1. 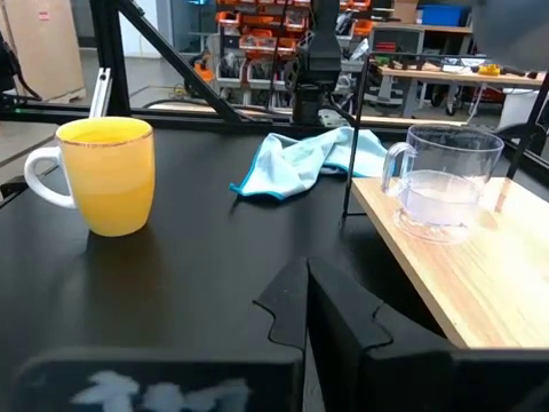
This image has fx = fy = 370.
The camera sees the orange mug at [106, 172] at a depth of 32.4 cm.
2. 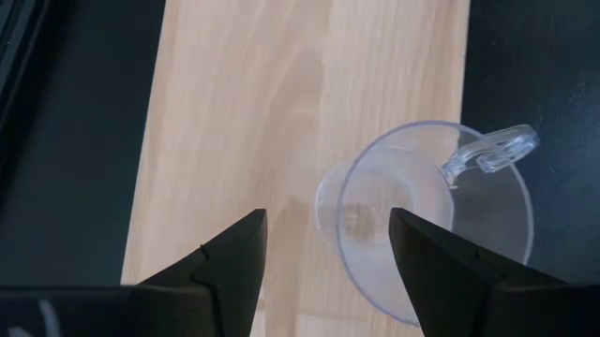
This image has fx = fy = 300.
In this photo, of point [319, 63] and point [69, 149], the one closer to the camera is point [319, 63].
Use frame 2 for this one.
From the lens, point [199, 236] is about 17.5 cm away.
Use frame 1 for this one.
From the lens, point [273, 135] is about 59.2 cm away.
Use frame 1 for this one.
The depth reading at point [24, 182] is 45.9 cm.
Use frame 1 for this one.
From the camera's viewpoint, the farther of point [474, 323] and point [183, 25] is point [183, 25].
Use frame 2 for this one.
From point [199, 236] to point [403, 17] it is 18.4 cm.
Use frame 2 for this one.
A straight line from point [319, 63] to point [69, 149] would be 19.0 cm long.
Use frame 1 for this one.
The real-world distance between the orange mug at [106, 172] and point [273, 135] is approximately 31.6 cm.
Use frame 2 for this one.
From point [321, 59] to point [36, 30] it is 20.7 cm.
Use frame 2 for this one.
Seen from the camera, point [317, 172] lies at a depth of 18.2 cm.
